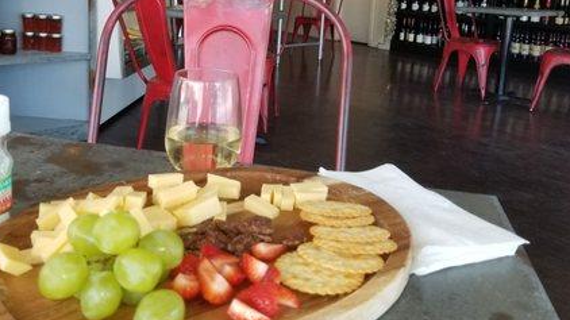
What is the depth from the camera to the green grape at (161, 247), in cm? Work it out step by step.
Opposite edges: (143, 235), (179, 264)
True span across the view ~ 4.1 cm
Span in the image = sqrt((179 - 143)**2 + (264 - 235)**2) = 46 px
Focal length ~ 570 px
Distance from the camera = focal length * true span / span in the image = 570 * 4.1 / 46 = 50.8 cm
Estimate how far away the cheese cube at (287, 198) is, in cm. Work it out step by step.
Opposite edges: (289, 185), (284, 210)
True span across the view ~ 3.2 cm
Span in the image = sqrt((289 - 284)**2 + (210 - 185)**2) = 25 px
Distance from the camera = focal length * true span / span in the image = 570 * 3.2 / 25 = 73.0 cm
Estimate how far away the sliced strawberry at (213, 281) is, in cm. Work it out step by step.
Opposite edges: (197, 266), (228, 300)
True span across the view ~ 4.2 cm
Span in the image = sqrt((228 - 197)**2 + (300 - 266)**2) = 46 px
Distance from the camera = focal length * true span / span in the image = 570 * 4.2 / 46 = 52.0 cm
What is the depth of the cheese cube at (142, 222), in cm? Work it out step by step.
Opposite edges: (134, 208), (147, 234)
True span across the view ~ 2.9 cm
Span in the image = sqrt((147 - 134)**2 + (234 - 208)**2) = 29 px
Distance from the camera = focal length * true span / span in the image = 570 * 2.9 / 29 = 57.0 cm
